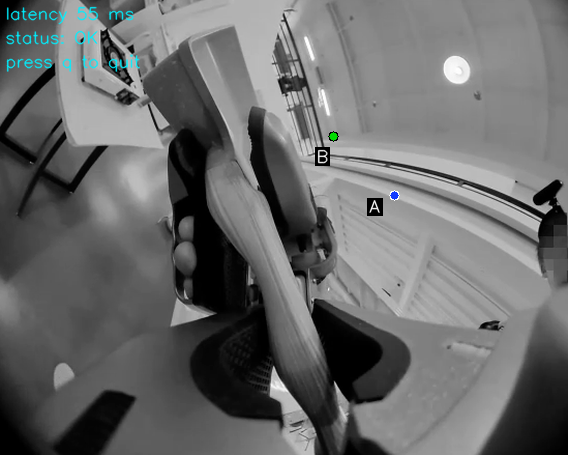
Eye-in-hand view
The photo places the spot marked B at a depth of 22 ft.
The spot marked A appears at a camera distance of 5 ft.
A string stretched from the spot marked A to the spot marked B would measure 23 ft.
